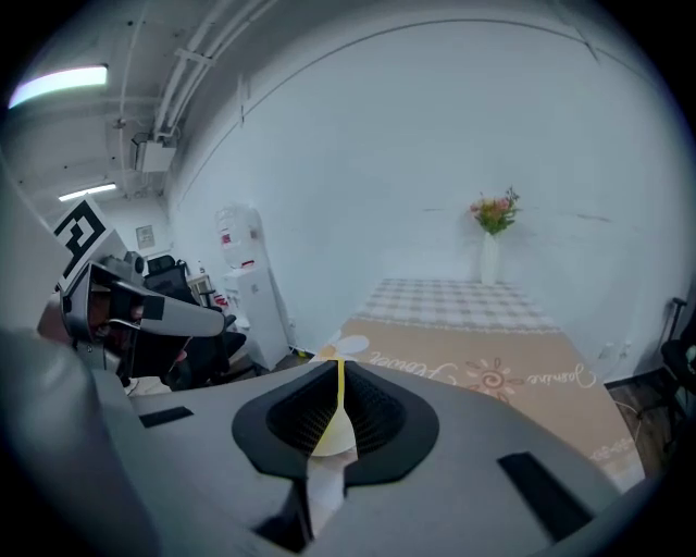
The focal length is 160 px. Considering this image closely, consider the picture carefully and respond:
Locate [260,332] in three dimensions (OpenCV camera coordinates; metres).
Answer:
(-0.668, 0.418, 1.196)

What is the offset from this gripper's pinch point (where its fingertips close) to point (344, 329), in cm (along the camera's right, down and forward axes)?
(0.6, 7.8, 32.0)

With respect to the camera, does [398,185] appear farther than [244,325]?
No

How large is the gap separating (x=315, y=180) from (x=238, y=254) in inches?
29.56

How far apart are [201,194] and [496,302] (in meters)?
2.807

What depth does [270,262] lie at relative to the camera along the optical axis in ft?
3.994

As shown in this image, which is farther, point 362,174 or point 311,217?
point 311,217

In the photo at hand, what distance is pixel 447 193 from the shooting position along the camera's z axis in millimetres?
563

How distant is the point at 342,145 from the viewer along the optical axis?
69.2 cm

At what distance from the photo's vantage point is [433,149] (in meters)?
0.526

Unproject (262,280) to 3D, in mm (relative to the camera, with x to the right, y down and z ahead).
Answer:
(-626, 3, 1186)

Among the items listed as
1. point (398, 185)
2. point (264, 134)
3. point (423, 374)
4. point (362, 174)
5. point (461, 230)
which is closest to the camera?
point (423, 374)

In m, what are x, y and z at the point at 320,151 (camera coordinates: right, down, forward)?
(-0.131, -0.690, 0.754)

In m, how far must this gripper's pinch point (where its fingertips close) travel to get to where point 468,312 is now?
0.467

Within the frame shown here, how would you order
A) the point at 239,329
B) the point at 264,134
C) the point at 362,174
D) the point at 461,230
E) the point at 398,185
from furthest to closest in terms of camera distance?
the point at 239,329 → the point at 264,134 → the point at 362,174 → the point at 398,185 → the point at 461,230

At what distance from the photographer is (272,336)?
1295mm

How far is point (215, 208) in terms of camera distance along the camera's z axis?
4.714ft

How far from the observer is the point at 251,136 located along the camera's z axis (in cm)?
93.3

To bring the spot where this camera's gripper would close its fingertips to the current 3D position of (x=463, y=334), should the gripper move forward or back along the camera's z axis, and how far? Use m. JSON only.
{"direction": "forward", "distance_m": 0.218}

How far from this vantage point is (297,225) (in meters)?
0.979

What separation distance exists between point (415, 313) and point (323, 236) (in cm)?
66.2

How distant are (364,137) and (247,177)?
0.982 m

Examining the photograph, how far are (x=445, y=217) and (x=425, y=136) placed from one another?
35.6 centimetres

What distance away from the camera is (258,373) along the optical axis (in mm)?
1238

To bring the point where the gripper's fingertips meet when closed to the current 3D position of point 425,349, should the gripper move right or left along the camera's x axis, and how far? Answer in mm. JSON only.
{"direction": "right", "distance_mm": 176}

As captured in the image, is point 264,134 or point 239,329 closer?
point 264,134

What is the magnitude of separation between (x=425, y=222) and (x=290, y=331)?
50.79 inches
